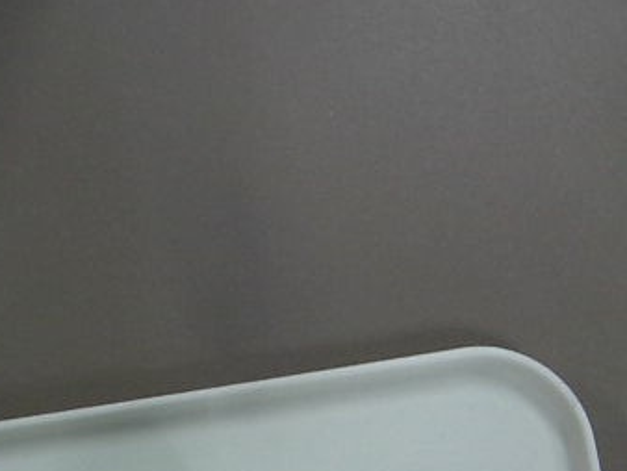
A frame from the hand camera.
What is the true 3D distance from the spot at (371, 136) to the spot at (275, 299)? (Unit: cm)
Approximately 6.6 centimetres.
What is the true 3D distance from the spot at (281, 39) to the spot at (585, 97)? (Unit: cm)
Approximately 10.7 centimetres.
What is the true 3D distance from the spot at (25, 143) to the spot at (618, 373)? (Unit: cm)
Approximately 21.9 centimetres.
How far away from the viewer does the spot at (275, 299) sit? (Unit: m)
Approximately 0.293 metres.
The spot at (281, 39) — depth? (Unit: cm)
Approximately 31.1 centimetres.
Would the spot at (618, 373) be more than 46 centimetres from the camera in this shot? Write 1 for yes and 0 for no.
0
